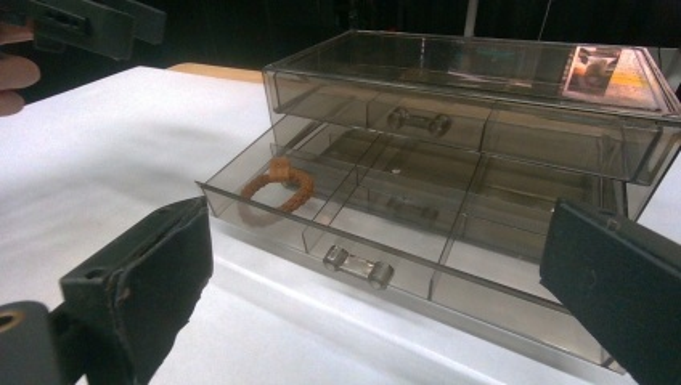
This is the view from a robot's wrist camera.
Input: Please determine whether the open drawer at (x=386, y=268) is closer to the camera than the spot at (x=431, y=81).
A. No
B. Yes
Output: B
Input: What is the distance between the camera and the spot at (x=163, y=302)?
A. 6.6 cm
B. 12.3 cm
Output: A
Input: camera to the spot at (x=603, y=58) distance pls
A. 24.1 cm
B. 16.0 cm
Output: A
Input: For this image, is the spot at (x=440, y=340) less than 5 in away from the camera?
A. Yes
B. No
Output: B
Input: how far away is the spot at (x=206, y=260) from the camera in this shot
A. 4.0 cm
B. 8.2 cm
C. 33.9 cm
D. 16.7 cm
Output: B
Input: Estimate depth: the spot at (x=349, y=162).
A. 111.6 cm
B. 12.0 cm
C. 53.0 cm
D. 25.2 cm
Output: D
